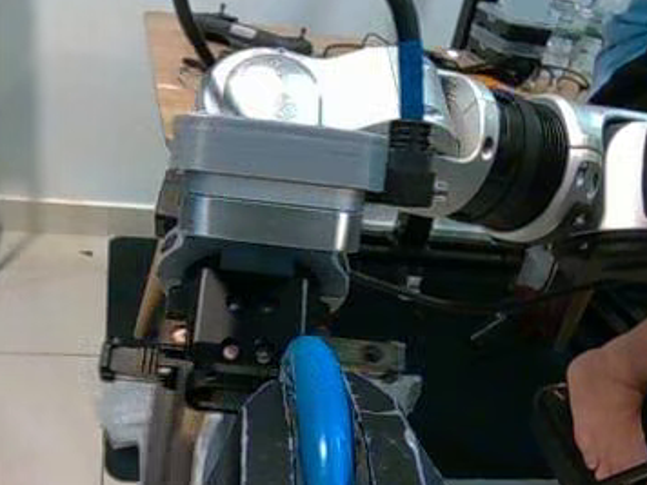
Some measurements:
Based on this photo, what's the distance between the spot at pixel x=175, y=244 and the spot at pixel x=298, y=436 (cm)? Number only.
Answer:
14.7
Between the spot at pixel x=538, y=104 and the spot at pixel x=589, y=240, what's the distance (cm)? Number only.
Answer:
6.7
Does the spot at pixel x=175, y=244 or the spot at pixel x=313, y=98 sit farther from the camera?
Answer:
spot at pixel x=313, y=98
